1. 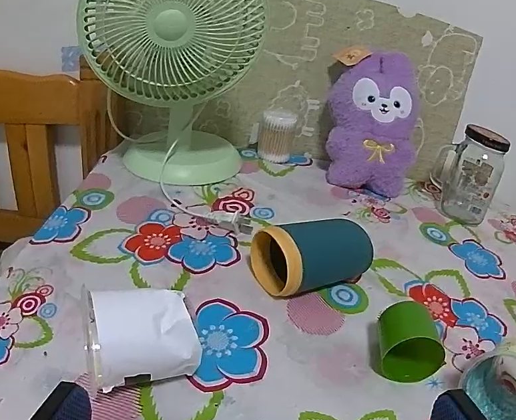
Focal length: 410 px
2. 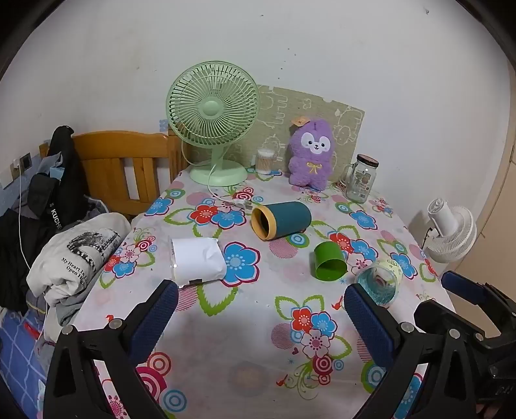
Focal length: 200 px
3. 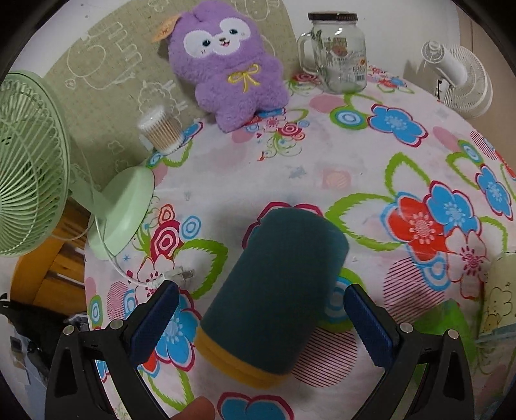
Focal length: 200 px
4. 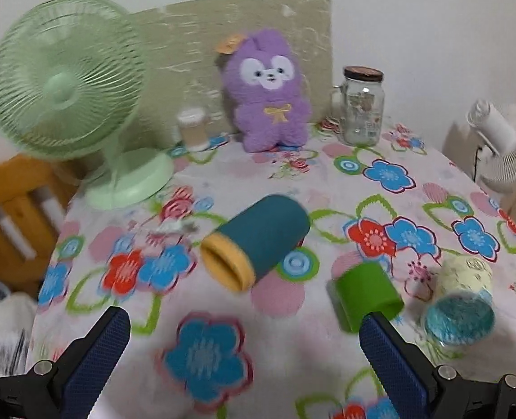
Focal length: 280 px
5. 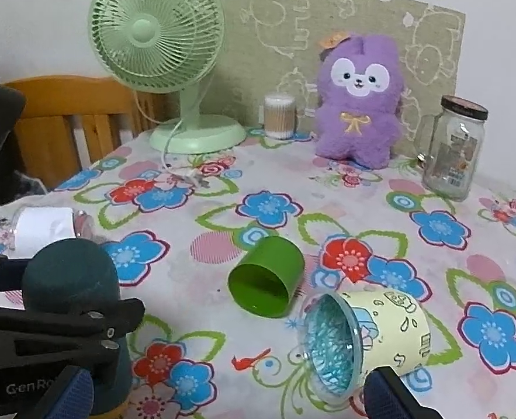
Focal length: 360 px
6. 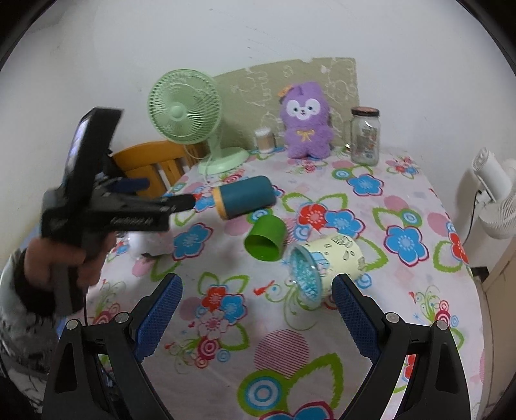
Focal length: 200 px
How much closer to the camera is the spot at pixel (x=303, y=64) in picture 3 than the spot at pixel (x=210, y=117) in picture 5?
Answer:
41.0 cm
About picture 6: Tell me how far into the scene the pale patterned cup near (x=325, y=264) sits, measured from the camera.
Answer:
18.4 cm
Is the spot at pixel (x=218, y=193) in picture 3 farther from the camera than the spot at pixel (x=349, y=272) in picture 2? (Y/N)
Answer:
N
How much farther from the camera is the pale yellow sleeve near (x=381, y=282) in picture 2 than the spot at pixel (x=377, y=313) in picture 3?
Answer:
23.1 cm
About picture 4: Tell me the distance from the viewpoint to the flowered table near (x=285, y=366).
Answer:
20.7 cm
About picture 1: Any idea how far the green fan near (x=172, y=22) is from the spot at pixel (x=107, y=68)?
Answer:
9.8 cm
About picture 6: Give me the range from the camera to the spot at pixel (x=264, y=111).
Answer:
56.6 cm
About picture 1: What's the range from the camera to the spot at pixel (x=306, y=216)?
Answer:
51.4 cm
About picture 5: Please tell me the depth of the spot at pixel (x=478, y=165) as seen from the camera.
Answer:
57.5 cm
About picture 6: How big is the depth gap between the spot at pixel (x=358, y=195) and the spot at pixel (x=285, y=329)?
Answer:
15.1 cm
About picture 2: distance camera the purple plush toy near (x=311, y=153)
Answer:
55.6 cm
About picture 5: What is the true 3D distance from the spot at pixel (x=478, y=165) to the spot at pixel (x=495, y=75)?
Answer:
17.2 cm
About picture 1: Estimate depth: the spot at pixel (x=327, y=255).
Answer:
36.6 cm
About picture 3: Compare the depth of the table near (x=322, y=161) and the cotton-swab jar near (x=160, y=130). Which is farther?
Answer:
The cotton-swab jar
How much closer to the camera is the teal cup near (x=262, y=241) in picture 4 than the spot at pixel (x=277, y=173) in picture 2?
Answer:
40.7 cm
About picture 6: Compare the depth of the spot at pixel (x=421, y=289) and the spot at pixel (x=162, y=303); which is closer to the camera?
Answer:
The spot at pixel (x=162, y=303)
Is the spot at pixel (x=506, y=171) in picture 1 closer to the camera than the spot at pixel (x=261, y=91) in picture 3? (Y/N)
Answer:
N
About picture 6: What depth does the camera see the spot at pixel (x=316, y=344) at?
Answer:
17.7 cm
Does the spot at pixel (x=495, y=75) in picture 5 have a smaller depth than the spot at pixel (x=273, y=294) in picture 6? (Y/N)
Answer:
N
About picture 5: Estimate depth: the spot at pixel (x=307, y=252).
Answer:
36.0 cm
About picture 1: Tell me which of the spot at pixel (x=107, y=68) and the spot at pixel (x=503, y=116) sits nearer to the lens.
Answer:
The spot at pixel (x=107, y=68)
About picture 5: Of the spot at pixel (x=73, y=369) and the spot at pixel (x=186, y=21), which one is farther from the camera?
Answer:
The spot at pixel (x=186, y=21)
